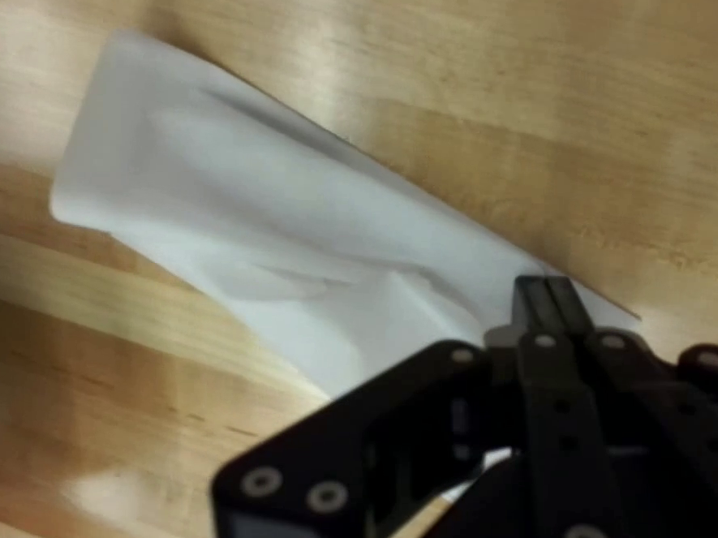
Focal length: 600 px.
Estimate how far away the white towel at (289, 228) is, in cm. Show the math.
True size ≈ 6.8 cm
Edge pixels: (236, 315), (343, 141)
Size in the image = √((343 - 236)² + (315 - 141)²) = 204 px
Depth = focal length · true size / size in the image = 600 · 6.8 / 204 = 20.0 cm
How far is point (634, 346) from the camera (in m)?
0.127
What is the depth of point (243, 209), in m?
0.188
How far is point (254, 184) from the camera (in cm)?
18.5
